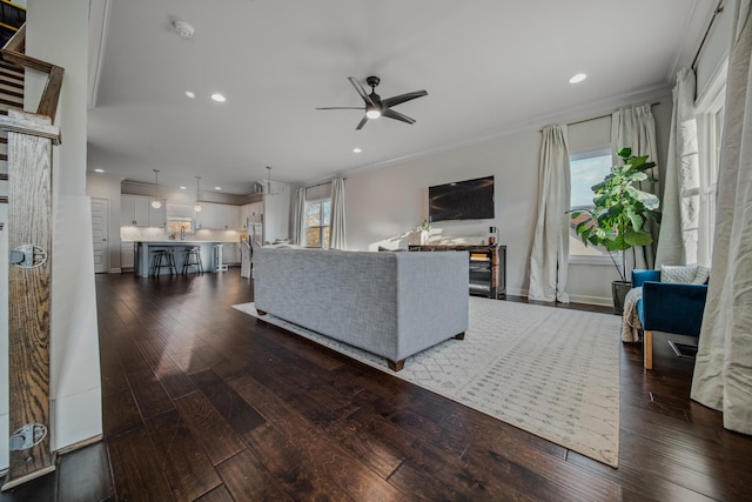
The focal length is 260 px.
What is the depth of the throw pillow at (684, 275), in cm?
213.1
